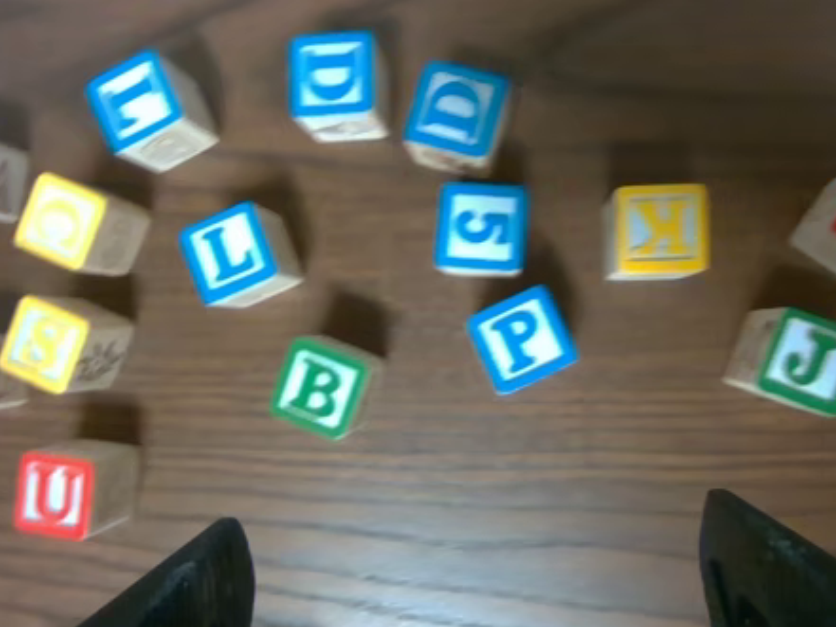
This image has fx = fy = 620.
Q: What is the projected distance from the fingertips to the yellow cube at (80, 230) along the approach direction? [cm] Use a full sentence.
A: The forward distance from the fingertips along the approach axis to the yellow cube at (80, 230) is 15.5 centimetres.
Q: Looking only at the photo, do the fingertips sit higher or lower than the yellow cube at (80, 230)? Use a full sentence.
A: The fingertips are lower in the photo.
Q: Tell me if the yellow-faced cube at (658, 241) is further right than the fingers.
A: Yes
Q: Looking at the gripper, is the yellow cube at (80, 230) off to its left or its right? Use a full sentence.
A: To line up with the yellow cube at (80, 230), the gripper must shift left.
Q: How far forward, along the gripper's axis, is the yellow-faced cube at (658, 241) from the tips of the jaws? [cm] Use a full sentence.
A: To be level with the yellow-faced cube at (658, 241), the gripper must still advance 13.5 centimetres.
